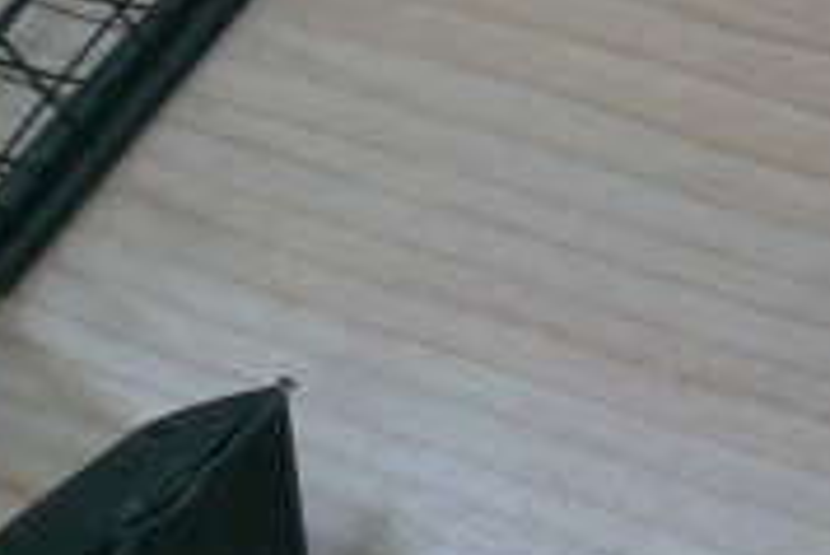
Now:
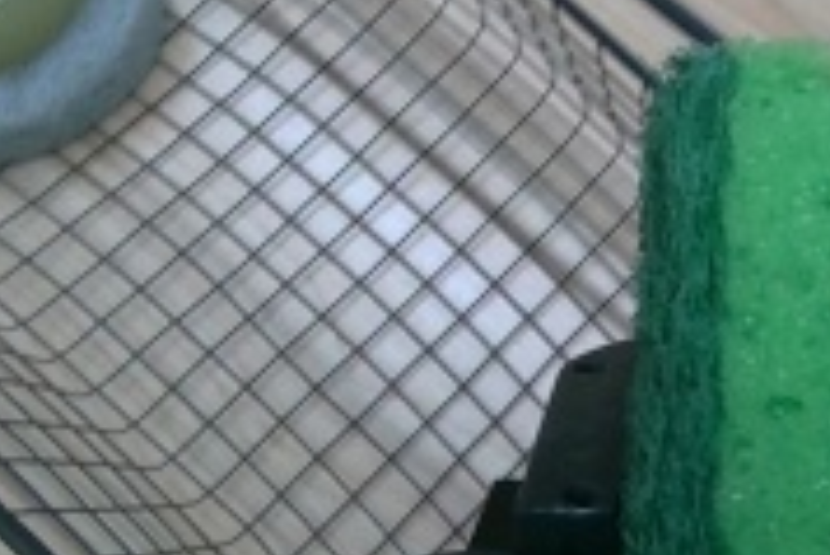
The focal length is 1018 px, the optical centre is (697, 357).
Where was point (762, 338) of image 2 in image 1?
moved
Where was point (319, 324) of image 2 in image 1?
out of view
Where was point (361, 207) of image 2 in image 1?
out of view
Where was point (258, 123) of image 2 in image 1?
out of view
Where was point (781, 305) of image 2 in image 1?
moved
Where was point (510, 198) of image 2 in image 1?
out of view
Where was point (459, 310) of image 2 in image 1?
out of view
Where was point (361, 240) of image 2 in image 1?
out of view
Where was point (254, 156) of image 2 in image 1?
out of view
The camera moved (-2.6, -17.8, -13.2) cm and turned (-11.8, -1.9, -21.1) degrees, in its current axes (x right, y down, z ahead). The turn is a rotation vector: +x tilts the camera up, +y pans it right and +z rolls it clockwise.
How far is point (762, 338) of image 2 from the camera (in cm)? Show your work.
In image 1: it moved, so can't triangulate
Depth by eye ~ 6.6 cm
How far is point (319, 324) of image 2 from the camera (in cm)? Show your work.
In image 1: out of view, so can't triangulate
Depth by eye ~ 26.4 cm
